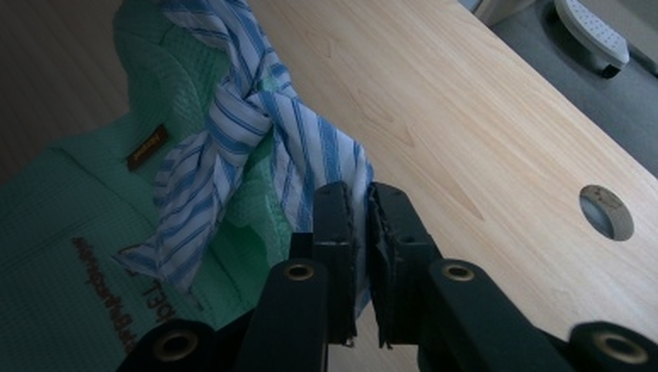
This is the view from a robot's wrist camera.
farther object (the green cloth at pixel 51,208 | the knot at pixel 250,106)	the green cloth
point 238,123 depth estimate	97 millimetres
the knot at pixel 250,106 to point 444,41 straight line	295 millimetres
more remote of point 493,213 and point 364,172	point 493,213
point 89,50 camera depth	238 millimetres
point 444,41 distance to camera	339 millimetres
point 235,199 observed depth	110 millimetres
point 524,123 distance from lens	312 millimetres
